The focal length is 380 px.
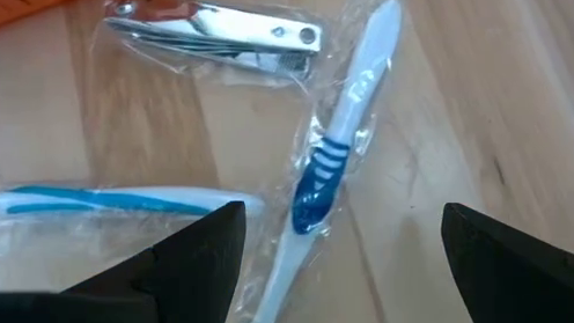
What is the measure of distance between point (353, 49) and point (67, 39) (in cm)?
11.3

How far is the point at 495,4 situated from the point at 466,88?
3.7 centimetres

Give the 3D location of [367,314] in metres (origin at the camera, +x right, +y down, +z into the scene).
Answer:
(0.026, 0.049, 0.120)

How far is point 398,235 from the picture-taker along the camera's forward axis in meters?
0.124

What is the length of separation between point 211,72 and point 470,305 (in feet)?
0.373

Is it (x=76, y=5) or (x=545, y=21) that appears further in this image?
(x=76, y=5)

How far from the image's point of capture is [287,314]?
0.403 ft

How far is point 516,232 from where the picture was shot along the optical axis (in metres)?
0.082

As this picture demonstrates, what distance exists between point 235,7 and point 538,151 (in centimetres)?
12.3

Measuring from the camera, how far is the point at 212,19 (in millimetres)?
139

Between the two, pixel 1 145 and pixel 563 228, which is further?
pixel 1 145

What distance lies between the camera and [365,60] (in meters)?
0.132

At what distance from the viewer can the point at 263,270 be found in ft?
0.415

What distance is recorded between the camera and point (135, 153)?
0.459ft

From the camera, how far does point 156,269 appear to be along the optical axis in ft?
0.221

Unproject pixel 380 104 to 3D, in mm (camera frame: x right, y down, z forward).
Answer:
(34, -20, 133)

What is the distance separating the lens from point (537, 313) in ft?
0.218

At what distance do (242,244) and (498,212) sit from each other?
85 millimetres

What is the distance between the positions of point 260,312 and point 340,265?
0.097ft

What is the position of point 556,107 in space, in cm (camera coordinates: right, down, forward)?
(9.5, -1.9, 12.6)
